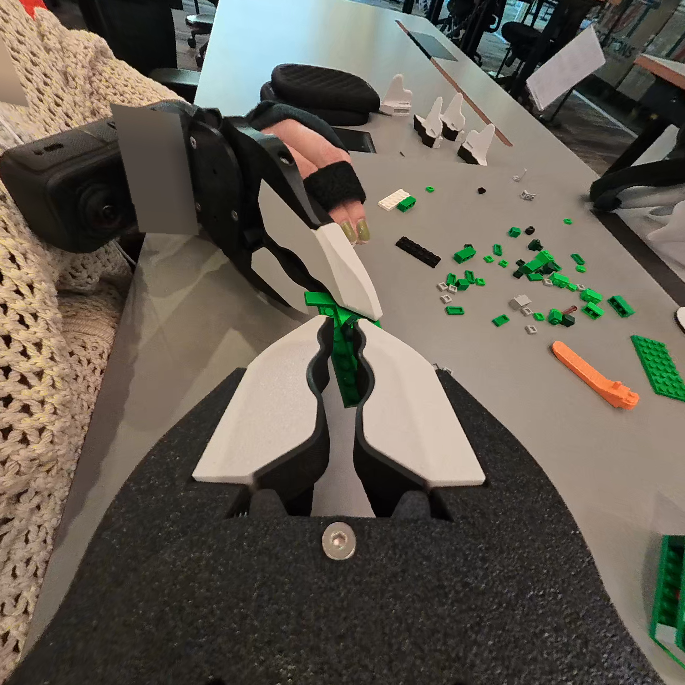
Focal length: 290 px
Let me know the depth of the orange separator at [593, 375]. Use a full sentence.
Seen from the camera, the orange separator at [593, 375] lies at a depth of 0.247 m.
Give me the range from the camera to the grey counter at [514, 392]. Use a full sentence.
The picture puts the grey counter at [514, 392] at a depth of 0.230 m.
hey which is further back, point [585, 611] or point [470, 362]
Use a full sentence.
As for point [585, 611] and point [470, 362], the farther away is point [470, 362].
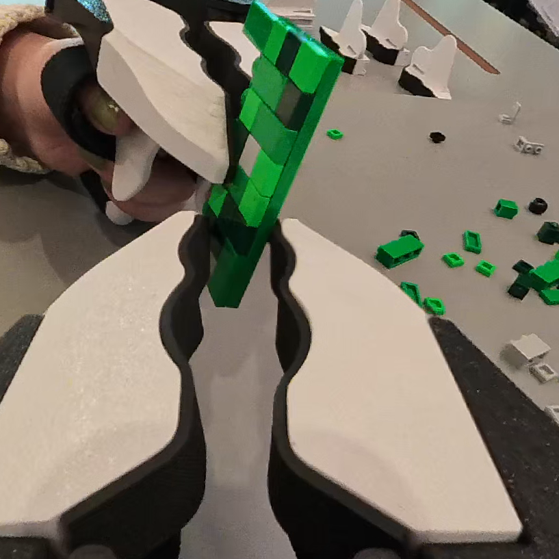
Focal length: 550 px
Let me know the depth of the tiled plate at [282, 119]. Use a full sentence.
Seen from the camera, the tiled plate at [282, 119] lies at a depth of 0.116 m.
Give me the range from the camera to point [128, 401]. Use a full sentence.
The picture puts point [128, 401] at a depth of 0.077 m.
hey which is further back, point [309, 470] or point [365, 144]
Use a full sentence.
As for point [309, 470] and point [365, 144], the farther away is point [365, 144].
